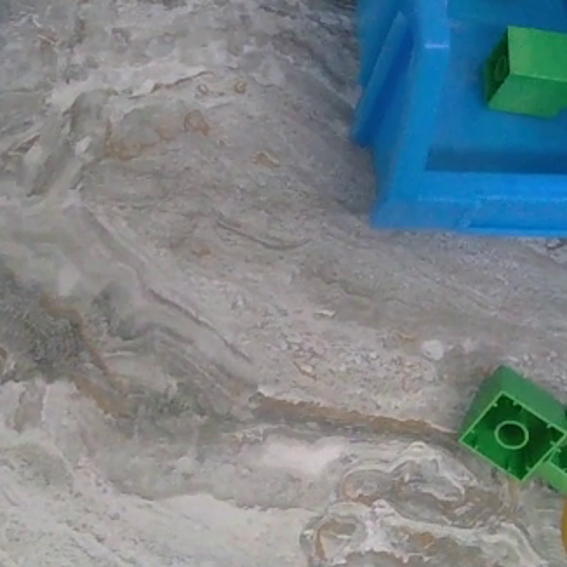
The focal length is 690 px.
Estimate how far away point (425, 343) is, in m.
0.324
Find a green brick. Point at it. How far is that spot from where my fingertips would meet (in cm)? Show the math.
Where the fingertips would meet: pixel (219, 508), depth ≈ 9.3 cm
Green brick: pixel (512, 423), depth ≈ 28.9 cm
Forward = object depth - fingertip depth = 28.9 - 9.3 = 19.6 cm
Right of the fingertips ≈ 12.7 cm
Down from the fingertips ≈ 3.8 cm
Distance = √(forward² + right² + down²) = √(19.6² + 12.7² + 3.8²) = 23.7 cm
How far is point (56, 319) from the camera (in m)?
0.321
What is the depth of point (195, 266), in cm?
33.4
